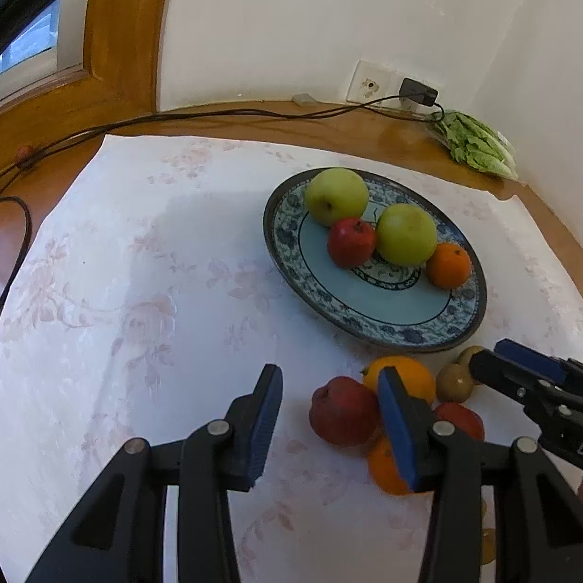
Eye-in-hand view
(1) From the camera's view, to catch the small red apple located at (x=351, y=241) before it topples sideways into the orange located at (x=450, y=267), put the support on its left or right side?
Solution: right
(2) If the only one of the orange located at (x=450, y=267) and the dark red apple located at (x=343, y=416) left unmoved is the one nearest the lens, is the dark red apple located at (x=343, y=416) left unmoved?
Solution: yes
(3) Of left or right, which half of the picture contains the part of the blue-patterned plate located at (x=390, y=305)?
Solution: right
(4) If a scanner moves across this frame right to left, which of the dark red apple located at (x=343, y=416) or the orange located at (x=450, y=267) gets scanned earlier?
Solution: the orange
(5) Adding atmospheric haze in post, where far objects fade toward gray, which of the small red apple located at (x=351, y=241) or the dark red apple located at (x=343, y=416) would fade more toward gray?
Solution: the small red apple
